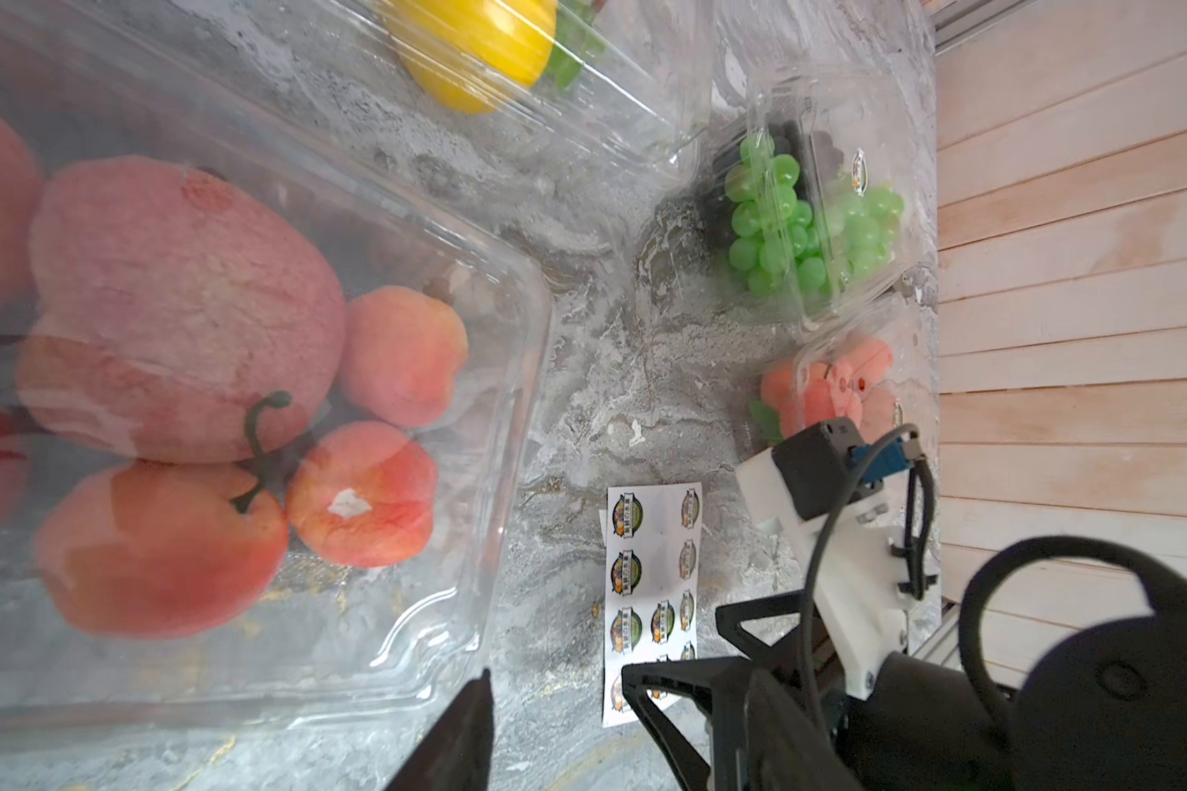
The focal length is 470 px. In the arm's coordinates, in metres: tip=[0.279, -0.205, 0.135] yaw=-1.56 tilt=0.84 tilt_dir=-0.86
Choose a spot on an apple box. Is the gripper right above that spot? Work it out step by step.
Apple box: at (251, 364)
Where the gripper would land: (421, 573)
Error right in the picture ≈ -0.057 m
Error up in the picture ≈ 0.066 m
Picture right, in the arm's axes = (cos(yaw), sin(yaw)) = (cos(-1.56), sin(-1.56)) = (0.011, -1.000)
Picture up, in the arm's axes = (-sin(yaw), cos(yaw)) = (1.000, 0.011)
Move = error right × picture right + error up × picture up = -0.057 × (0.011, -1.000) + 0.066 × (1.000, 0.011) = (0.065, 0.058) m
Goal = tip + move = (0.279, -0.205) + (0.065, 0.058) = (0.344, -0.147) m
Distance to move = √(0.065² + 0.058²) = 0.087 m
Lined up (within 0.02 m)? 0.087 ≥ 0.02, so no
